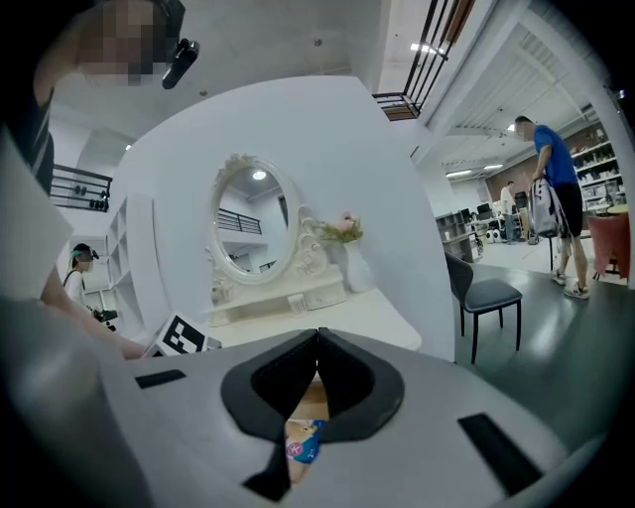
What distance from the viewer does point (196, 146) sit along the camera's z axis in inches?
30.30

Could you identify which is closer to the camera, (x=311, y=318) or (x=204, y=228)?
(x=311, y=318)

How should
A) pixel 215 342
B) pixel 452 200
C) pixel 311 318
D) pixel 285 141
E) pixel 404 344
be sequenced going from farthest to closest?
pixel 452 200 > pixel 285 141 > pixel 311 318 > pixel 404 344 > pixel 215 342

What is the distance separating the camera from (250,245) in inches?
28.67

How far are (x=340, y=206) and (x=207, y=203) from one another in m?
0.732

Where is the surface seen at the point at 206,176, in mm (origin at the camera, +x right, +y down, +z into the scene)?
(-700, -493, 746)

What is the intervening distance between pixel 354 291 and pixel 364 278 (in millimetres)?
64

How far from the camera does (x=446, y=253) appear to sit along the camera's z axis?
635 millimetres

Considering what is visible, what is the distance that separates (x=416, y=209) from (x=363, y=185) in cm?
27.1

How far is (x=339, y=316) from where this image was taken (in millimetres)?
417

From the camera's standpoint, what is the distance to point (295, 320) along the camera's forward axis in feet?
1.566

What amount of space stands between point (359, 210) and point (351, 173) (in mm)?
187

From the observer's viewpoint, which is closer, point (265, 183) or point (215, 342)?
point (215, 342)

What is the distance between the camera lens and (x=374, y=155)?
624mm

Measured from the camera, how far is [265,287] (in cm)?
67.3

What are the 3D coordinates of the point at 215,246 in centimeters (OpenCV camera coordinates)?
(-55.8, -4.5, 71.9)

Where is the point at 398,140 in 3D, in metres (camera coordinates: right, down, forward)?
(0.411, -0.593, 0.611)

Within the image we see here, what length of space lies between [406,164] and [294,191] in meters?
0.565

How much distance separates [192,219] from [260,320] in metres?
0.766

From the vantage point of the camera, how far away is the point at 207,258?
0.732 m

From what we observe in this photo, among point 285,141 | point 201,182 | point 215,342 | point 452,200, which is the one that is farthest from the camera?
point 452,200

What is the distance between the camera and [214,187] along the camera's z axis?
691 mm
